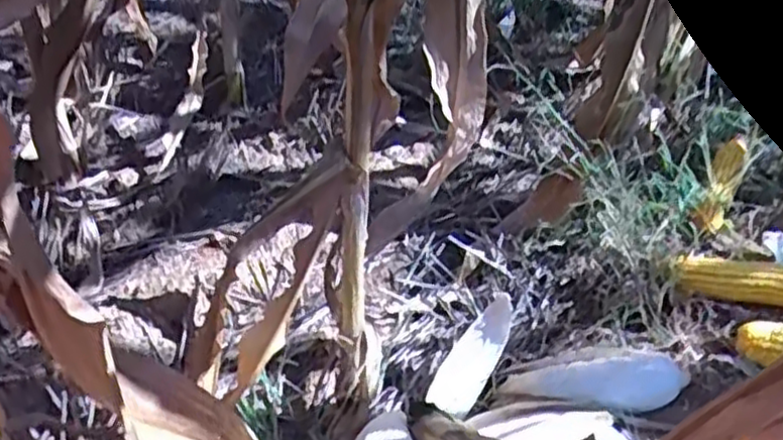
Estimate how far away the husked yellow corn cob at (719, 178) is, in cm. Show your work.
Opposite edges: (738, 136), (703, 232)
Physical span ≈ 15.8 cm
Span in pixels = √((738 − 703)² + (232 − 136)²) = 102 px
Focal length ≈ 730 px
Depth = focal length × physical span / span in pixels = 730 × 15.8 / 102 = 113.1 cm
